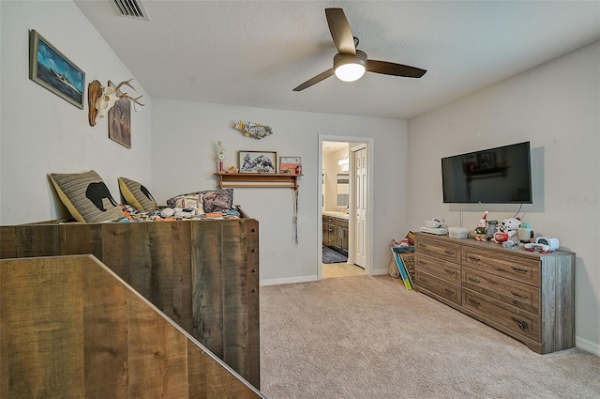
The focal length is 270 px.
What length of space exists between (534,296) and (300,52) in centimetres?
275

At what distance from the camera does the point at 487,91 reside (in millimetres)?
3094

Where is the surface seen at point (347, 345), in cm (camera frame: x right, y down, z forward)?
(39, 120, 225)

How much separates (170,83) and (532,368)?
4.07 m

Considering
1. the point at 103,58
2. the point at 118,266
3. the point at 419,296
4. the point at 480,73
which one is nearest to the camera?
the point at 118,266

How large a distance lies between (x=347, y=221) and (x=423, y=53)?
3.54m

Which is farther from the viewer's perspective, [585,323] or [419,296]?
[419,296]

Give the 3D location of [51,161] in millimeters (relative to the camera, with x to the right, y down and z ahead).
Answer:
(-1312, -203, 1443)

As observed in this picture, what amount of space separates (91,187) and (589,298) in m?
3.69

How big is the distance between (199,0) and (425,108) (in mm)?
3195

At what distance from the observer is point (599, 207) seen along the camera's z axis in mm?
2135

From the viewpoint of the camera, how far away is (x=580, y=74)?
226 centimetres

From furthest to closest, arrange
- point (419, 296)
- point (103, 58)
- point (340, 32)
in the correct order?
point (419, 296)
point (103, 58)
point (340, 32)

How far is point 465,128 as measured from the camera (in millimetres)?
3402

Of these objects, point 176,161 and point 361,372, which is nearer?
point 361,372

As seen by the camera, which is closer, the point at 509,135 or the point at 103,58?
the point at 103,58

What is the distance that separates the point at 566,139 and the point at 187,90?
378cm

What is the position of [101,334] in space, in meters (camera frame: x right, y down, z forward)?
(-0.57, 0.39, 0.79)

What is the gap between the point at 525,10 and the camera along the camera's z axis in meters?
1.77

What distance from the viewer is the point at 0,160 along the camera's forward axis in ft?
3.75

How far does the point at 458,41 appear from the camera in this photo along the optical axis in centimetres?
214

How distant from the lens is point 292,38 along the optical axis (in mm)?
2123

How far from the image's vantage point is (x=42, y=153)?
4.53 feet
